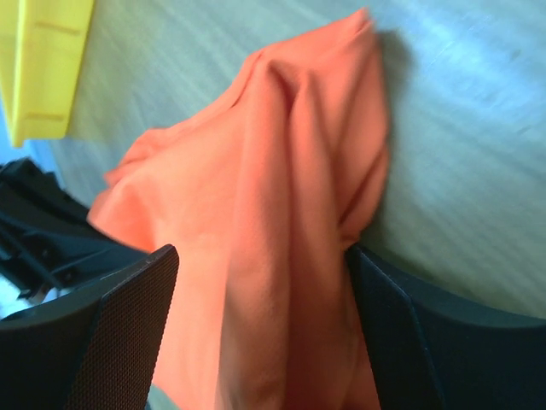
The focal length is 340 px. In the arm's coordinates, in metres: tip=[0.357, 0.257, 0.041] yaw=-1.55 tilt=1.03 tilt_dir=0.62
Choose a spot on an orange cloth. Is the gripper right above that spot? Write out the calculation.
Orange cloth: pixel (281, 256)
Where the gripper would land: (306, 240)
Offset right in the image: about 0.027 m (measured in the arm's xy plane; from this camera angle, the point appears left of the landing spot)
Offset up in the image: about 0.005 m (measured in the arm's xy plane; from this camera angle, the point appears below the landing spot)
Image right, in the arm's axes = (cos(yaw), sin(yaw)) = (cos(-1.55), sin(-1.55)) = (0.021, -1.000)
Image up, in the arm's axes = (-sin(yaw), cos(yaw)) = (1.000, 0.021)
Move = offset right * image right + offset up * image up = 0.027 * (0.021, -1.000) + 0.005 * (1.000, 0.021) = (0.006, -0.027) m
Target = tip + move = (0.357, 0.257) + (0.006, -0.027) = (0.363, 0.230) m
Length of the move = sqrt(0.006^2 + (-0.027)^2) = 0.028 m
Lined up (within 0.02 m)? 0.028 >= 0.02, so no
